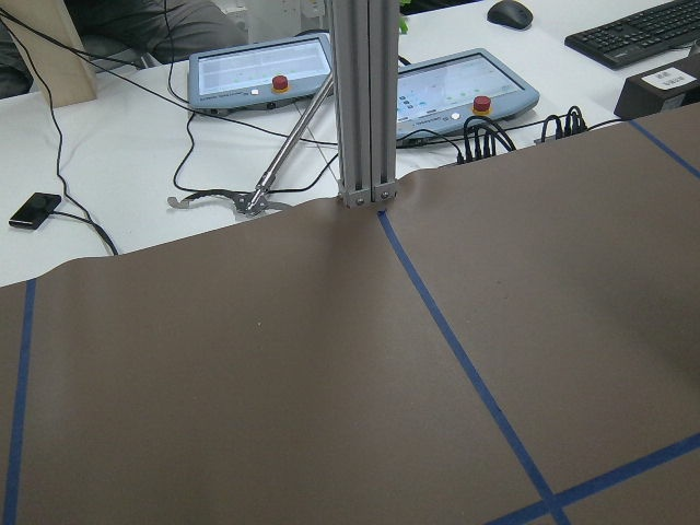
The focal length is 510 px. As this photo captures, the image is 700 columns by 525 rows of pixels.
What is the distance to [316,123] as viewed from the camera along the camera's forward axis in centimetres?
92.7

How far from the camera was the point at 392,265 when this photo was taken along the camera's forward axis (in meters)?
0.553

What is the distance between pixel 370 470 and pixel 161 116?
807mm

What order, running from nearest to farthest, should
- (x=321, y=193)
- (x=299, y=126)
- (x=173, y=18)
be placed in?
(x=321, y=193)
(x=299, y=126)
(x=173, y=18)

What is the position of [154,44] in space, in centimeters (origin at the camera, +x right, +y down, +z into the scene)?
(-46.5, -52.6, 120.8)

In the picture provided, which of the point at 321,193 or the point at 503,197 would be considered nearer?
the point at 503,197

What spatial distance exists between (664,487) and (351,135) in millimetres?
421

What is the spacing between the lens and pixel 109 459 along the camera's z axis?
425 mm

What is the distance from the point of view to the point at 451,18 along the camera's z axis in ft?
3.925

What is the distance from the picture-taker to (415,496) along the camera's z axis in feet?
1.298

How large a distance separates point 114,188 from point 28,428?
18.77 inches

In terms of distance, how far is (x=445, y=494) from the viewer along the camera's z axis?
39.5cm

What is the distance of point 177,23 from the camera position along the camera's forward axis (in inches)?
46.59

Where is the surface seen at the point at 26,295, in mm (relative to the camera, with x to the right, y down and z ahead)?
(-350, 34, 548)

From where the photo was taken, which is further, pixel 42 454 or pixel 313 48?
pixel 313 48

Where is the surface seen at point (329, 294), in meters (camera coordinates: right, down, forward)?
(-0.021, 0.031, 0.531)

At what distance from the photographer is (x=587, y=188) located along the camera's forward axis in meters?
0.621

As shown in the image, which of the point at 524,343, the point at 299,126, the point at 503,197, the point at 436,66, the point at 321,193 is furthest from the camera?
the point at 436,66

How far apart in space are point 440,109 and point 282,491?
69.4 centimetres

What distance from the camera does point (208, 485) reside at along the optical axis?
16.06 inches

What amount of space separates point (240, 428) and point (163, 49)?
3.495ft

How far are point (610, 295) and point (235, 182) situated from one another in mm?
571
